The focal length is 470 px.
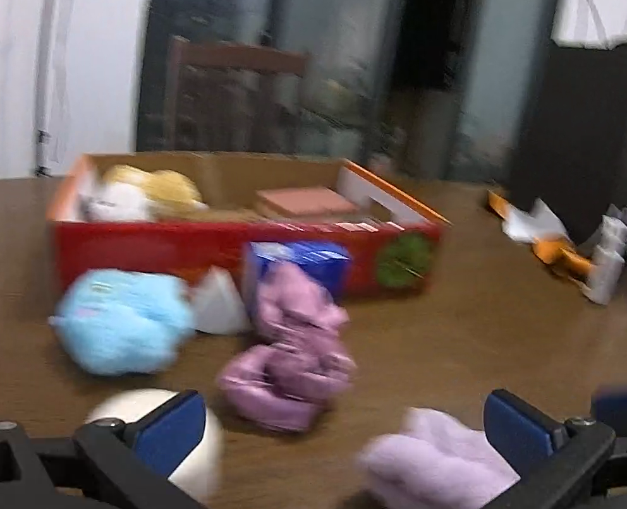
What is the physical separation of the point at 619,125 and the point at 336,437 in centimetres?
61.3

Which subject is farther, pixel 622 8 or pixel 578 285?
pixel 622 8

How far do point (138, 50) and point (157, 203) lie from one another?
1.58 m

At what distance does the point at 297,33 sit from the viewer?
80.73 inches

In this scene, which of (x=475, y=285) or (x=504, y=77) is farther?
(x=504, y=77)

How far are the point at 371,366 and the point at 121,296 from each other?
176mm

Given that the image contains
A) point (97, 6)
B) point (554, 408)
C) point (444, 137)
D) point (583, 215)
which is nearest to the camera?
point (554, 408)

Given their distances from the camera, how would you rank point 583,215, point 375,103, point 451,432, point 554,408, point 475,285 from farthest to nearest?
point 375,103 → point 583,215 → point 475,285 → point 554,408 → point 451,432

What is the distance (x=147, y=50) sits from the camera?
1.83 m

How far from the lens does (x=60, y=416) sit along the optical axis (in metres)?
0.23

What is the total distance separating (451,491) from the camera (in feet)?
0.56

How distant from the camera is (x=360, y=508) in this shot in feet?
0.68

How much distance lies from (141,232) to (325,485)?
21.1 centimetres

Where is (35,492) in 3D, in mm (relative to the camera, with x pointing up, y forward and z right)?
(-39, 62, -47)

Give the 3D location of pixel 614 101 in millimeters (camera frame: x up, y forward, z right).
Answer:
(236, 575, 443)

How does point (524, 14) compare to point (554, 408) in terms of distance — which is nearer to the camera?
point (554, 408)

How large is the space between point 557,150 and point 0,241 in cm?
80.3

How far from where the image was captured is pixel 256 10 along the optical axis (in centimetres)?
194.3

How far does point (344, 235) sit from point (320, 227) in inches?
0.92

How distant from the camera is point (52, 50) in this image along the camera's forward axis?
1.56 m

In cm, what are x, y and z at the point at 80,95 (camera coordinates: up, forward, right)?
(65.6, 169.2, -95.7)

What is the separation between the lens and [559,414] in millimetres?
288

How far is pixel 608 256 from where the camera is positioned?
0.46 meters
